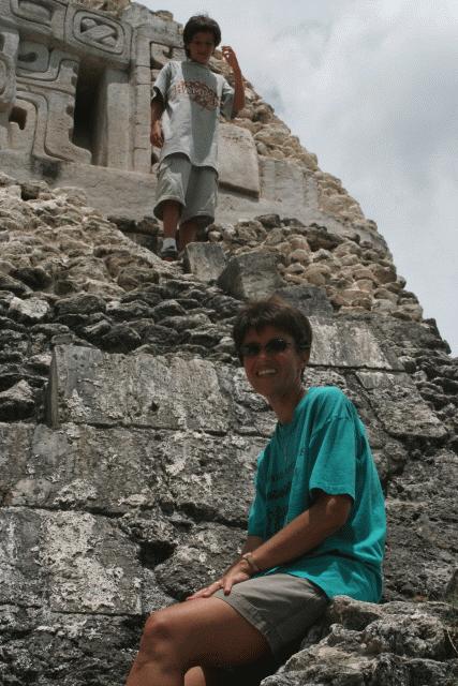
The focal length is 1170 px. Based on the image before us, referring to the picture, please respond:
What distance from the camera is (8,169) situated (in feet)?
26.6

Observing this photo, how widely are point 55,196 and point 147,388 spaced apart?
3.39 meters

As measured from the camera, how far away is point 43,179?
820cm

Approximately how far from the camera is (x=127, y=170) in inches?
343

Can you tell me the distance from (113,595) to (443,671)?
4.21ft

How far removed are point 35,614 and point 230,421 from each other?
132cm

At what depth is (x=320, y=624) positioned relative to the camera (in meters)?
2.75

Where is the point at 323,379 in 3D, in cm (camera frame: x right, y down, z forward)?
(39, 15, 488)

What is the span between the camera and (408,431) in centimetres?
460

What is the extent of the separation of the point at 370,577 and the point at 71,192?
533 centimetres

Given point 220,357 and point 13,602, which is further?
point 220,357

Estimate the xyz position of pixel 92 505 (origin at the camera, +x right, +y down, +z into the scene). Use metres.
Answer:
(-0.43, 0.52, 3.74)

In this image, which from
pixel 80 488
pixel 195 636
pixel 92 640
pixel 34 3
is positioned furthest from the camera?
pixel 34 3

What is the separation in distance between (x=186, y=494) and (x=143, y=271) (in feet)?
7.82

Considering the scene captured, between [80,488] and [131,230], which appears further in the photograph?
[131,230]

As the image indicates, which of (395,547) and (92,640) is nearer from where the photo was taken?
(92,640)

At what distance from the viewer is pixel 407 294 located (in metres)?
7.71

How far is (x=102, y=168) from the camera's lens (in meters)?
8.52

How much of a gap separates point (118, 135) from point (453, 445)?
5.22 m

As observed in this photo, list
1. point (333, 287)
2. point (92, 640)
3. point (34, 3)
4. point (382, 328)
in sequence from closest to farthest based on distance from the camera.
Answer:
1. point (92, 640)
2. point (382, 328)
3. point (333, 287)
4. point (34, 3)

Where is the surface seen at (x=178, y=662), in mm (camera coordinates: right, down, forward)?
(-112, 714, 2617)

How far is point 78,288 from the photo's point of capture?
5.73m

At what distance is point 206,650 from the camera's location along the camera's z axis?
2.65 meters
